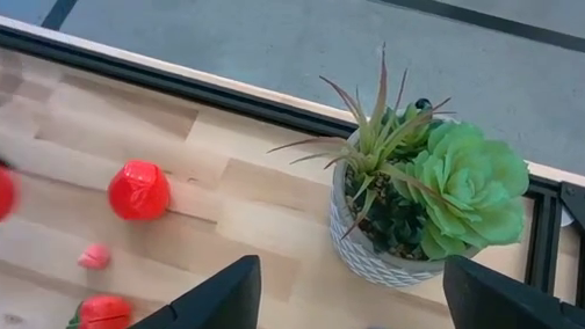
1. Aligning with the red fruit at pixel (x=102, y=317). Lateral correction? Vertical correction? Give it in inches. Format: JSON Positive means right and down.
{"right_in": -8.2, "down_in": 6.0}
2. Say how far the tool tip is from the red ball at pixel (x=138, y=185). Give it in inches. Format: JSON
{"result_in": 12.2}
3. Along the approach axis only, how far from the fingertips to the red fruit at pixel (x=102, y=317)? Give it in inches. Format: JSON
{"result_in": 7.1}
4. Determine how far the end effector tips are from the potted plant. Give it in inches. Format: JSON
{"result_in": 6.1}
